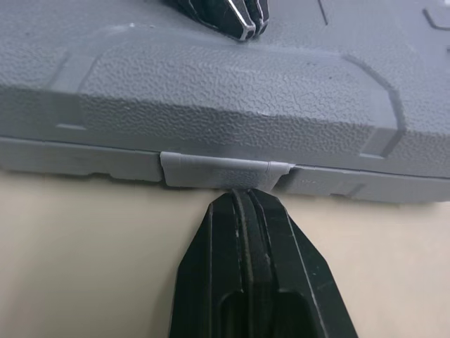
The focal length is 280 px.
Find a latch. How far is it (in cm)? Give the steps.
Position in the image: (223, 170)
Edges: (162, 168), (279, 179)
Size in pixels = sqrt((279 - 162)^2 + (179 - 168)^2) = 118 px
Physical size ≈ 3.6 cm
Distance = focal length * physical size / size in pixels = 280 * 3.6 / 118 = 8.5 cm
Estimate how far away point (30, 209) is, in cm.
9.4
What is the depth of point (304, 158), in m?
0.080
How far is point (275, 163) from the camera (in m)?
0.082
